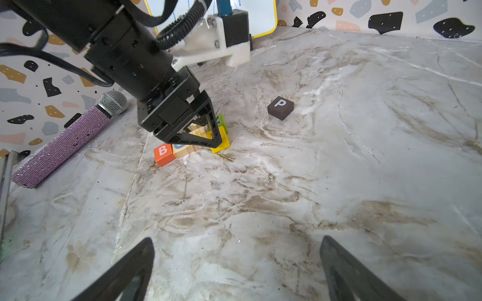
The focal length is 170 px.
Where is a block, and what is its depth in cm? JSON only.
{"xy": [280, 108], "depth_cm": 26.0}
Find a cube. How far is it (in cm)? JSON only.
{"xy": [226, 145], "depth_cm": 25.9}
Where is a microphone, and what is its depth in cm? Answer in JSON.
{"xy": [93, 121], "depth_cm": 35.9}
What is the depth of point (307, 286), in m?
0.148
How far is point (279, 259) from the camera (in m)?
0.165
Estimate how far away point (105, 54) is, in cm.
13.5
